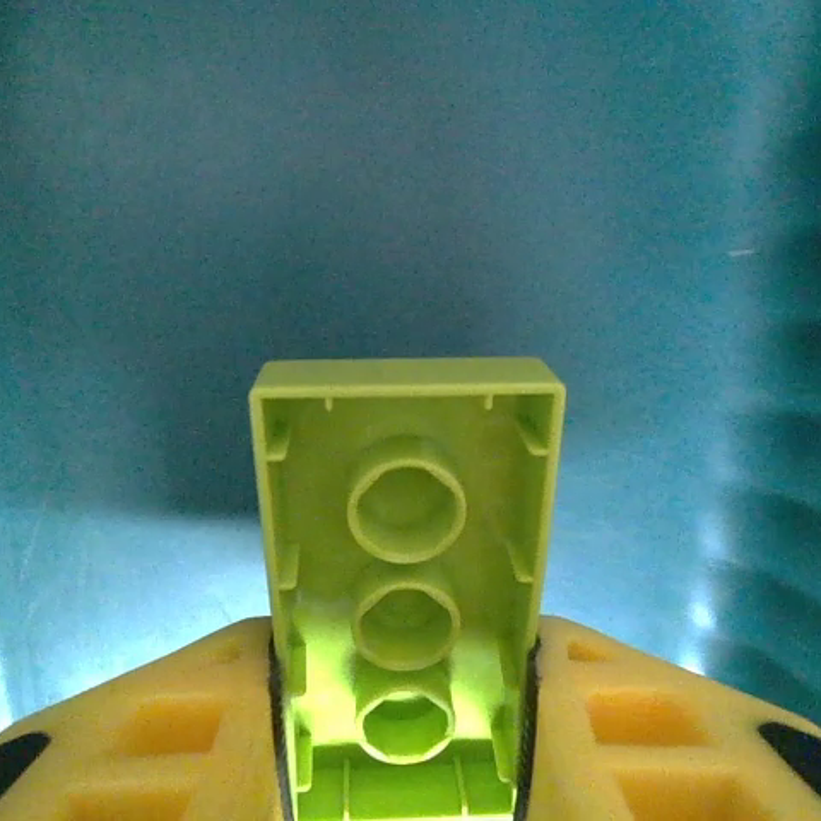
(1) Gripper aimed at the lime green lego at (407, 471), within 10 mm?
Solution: Nope
